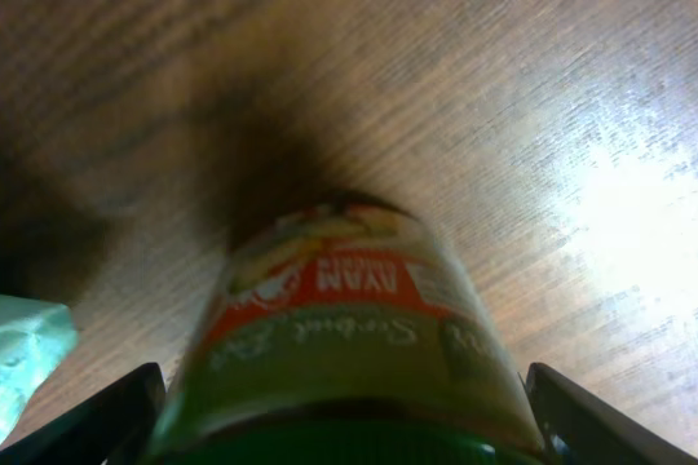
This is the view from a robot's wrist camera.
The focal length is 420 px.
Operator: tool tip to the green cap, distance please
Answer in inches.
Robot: 2.0 inches
